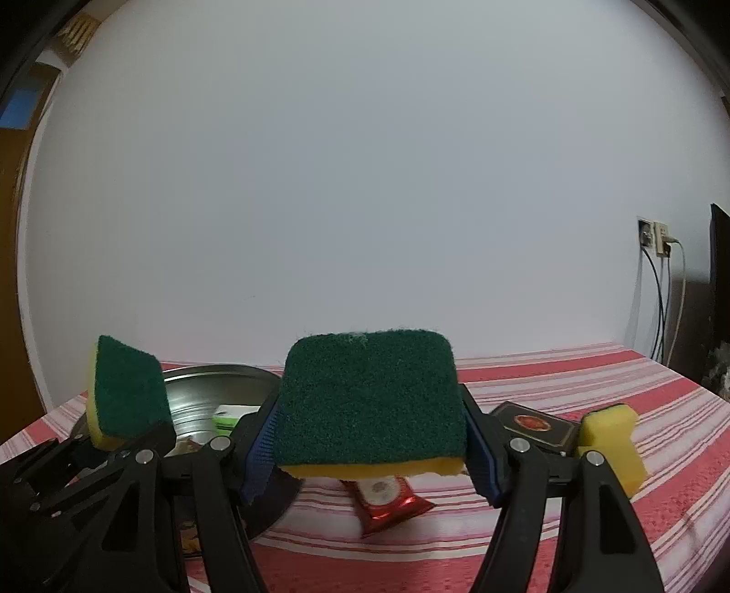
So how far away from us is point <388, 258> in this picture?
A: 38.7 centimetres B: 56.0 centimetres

A

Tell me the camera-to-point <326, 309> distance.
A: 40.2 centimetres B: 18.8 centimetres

A

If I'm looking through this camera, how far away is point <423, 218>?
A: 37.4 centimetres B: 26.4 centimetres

A

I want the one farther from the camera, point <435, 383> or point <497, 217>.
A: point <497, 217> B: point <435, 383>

A

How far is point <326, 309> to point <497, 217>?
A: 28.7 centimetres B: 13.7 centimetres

A

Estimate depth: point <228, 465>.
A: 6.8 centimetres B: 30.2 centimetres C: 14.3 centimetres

A

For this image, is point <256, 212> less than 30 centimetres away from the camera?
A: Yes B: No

B

